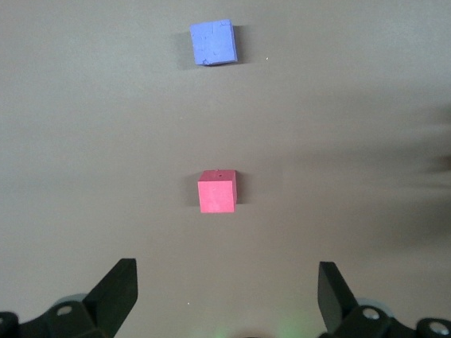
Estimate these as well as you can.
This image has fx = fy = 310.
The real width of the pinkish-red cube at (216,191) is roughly 66 millimeters.
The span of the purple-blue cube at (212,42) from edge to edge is 66 millimeters.
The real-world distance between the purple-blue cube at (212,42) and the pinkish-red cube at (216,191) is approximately 240 millimeters.
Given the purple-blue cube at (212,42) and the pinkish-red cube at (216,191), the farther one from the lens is the pinkish-red cube.
